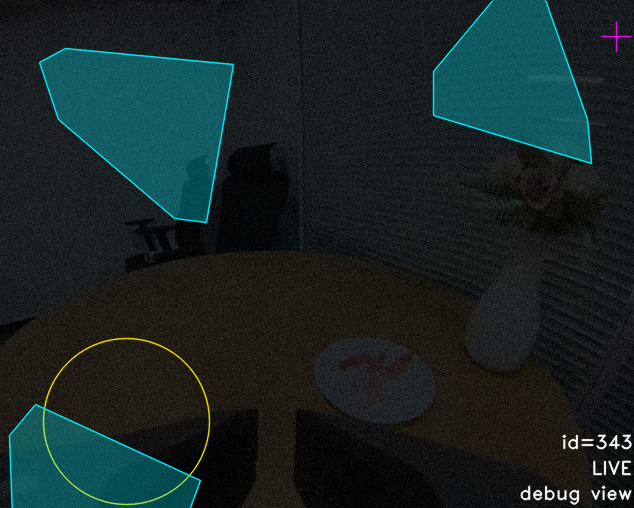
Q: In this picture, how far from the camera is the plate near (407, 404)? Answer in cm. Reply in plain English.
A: The range from the camera to the plate near (407, 404) is 25.4 cm.
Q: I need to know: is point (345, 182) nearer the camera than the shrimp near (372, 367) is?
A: No
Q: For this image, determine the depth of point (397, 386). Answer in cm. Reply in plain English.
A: Point (397, 386) is at a depth of 28.6 cm.
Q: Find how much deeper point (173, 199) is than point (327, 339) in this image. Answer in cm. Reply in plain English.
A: The additional distance from the camera to point (173, 199), beyond point (327, 339), is 147.9 cm.
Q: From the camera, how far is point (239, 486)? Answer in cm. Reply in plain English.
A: Seen from the camera, point (239, 486) lies at a depth of 6.9 cm.
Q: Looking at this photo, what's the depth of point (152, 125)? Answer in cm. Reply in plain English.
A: Seen from the camera, point (152, 125) lies at a depth of 164.2 cm.
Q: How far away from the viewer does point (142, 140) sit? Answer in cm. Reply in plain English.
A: The camera's distance to point (142, 140) comes out to 162.8 cm.
